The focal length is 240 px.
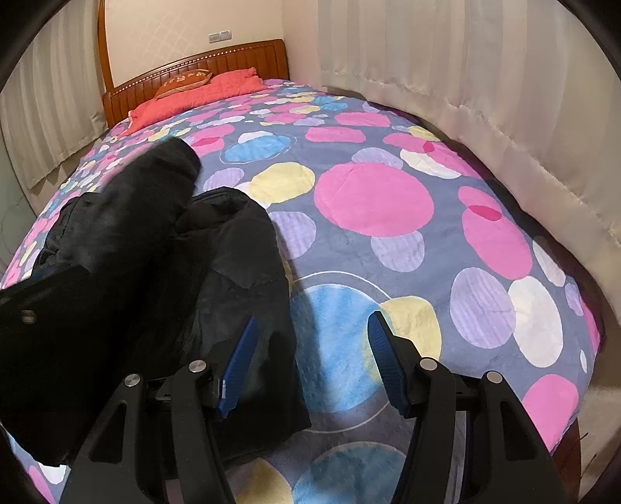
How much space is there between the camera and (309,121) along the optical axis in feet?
1.828

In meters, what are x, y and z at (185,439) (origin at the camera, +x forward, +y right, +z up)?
(0.041, -0.031, -0.044)

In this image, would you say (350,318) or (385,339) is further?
(350,318)

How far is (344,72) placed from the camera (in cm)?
67.5

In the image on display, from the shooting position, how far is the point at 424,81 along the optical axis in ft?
1.329

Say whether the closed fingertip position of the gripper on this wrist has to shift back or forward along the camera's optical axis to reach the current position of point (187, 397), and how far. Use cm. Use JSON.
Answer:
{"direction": "back", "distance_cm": 7.3}

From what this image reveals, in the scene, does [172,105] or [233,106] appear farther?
[172,105]

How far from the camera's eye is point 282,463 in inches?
4.87

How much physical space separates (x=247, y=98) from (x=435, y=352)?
1.226 metres

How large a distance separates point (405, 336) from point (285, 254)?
0.471 feet

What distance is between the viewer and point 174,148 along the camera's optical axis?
16.6 cm

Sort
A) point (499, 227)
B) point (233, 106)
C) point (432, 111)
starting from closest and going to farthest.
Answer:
point (499, 227)
point (432, 111)
point (233, 106)

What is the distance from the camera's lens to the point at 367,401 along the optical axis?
0.157 meters

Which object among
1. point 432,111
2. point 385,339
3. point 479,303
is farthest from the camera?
point 432,111

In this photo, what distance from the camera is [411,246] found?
0.810 feet

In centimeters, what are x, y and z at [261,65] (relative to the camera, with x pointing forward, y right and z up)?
(127.7, -37.7, 141.9)

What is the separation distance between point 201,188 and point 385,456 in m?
0.429

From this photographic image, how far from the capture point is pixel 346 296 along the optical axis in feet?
0.705

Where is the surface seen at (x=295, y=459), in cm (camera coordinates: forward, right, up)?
(12.7, -1.2, -14.1)

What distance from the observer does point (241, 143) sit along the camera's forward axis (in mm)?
482

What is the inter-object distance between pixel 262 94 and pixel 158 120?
61.7 cm

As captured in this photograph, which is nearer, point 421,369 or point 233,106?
point 421,369

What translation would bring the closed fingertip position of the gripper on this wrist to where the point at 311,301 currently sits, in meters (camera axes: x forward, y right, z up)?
(0.085, -0.003, 0.000)

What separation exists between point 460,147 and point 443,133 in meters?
0.064

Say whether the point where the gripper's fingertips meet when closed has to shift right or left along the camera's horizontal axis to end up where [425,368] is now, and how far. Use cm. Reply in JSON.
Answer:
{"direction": "right", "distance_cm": 3.7}

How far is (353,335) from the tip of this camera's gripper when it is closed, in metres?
0.075

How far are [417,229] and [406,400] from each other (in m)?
0.235
